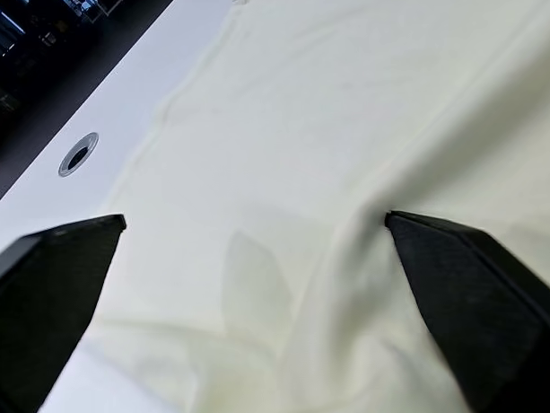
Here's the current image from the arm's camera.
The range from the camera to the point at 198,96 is 9.9 inches.
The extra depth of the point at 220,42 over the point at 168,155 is 2.5 inches.
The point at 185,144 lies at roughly 8.8 inches from the camera.
